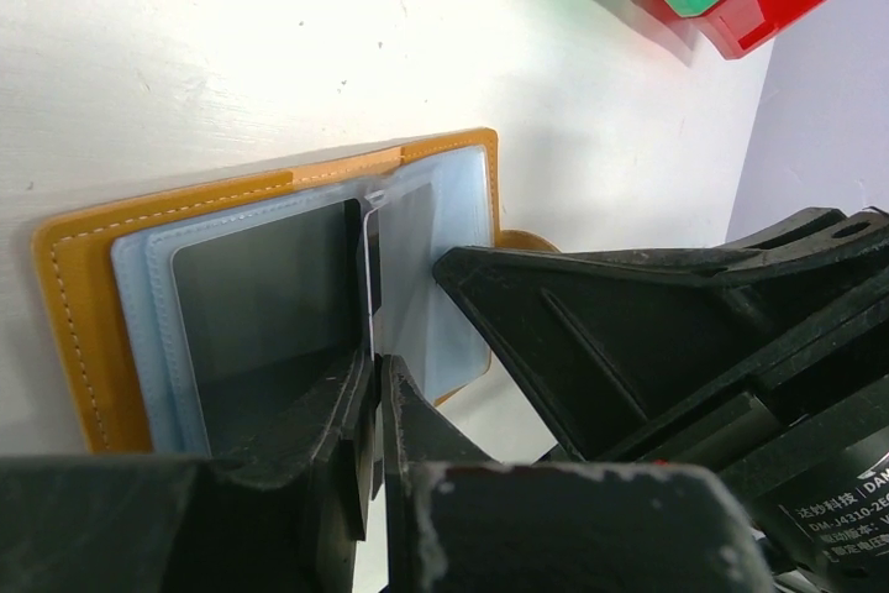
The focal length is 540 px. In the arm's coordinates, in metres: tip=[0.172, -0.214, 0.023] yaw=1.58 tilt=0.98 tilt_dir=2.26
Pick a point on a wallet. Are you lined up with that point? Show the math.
Wallet: pixel (217, 281)
Going straight down, the gripper lands at: (328, 343)
Gap right in the picture ≈ -0.038 m
Gap up in the picture ≈ 0.029 m
Picture right, in the arm's axes = (cos(yaw), sin(yaw)) = (cos(1.58), sin(1.58)) = (-0.009, 1.000)
Picture up, in the arm's axes = (-sin(yaw), cos(yaw)) = (-1.000, -0.009)
Move = gap right × picture right + gap up × picture up = -0.038 × (-0.009, 1.000) + 0.029 × (-1.000, -0.009) = (-0.029, -0.038) m
Target = tip + move = (0.172, -0.214) + (-0.029, -0.038) = (0.143, -0.252) m
Distance to move = √((-0.029)² + (-0.038)²) = 0.048 m
Lined up (within 0.02 m)? 0.048 ≥ 0.02, so no
